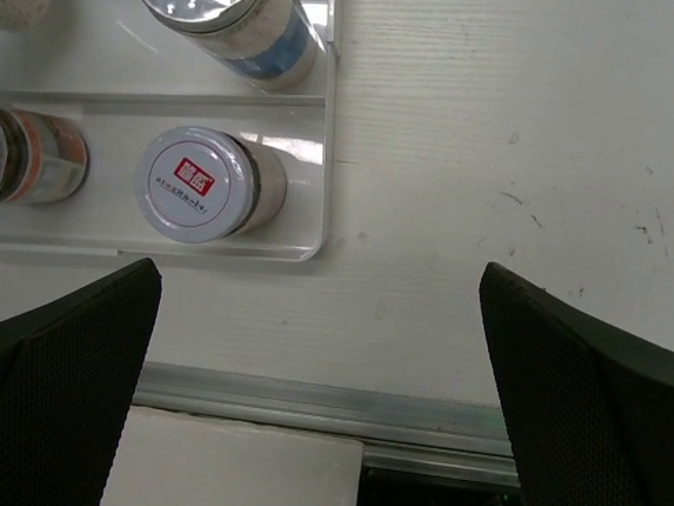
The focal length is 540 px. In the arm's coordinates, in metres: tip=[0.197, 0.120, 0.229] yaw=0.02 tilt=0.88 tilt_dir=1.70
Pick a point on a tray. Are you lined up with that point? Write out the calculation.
Tray: pixel (99, 64)
Where the gripper would land if lowered straight down: (374, 233)
Error right in the image ≈ -0.195 m
Error up in the image ≈ 0.117 m
Image right, in the arm's axes = (cos(yaw), sin(yaw)) = (cos(0.02), sin(0.02)) = (1.000, 0.020)
Image up, in the arm's axes = (-sin(yaw), cos(yaw)) = (-0.020, 1.000)
Move = error right × image right + error up × image up = -0.195 × (1.000, 0.020) + 0.117 × (-0.020, 1.000) = (-0.197, 0.113) m
Goal = tip + move = (0.197, 0.120) + (-0.197, 0.113) = (0.000, 0.233) m
Length of the move = √((-0.197)² + 0.113²) = 0.227 m
Lined up (within 0.02 m)? 0.227 ≥ 0.02, so no
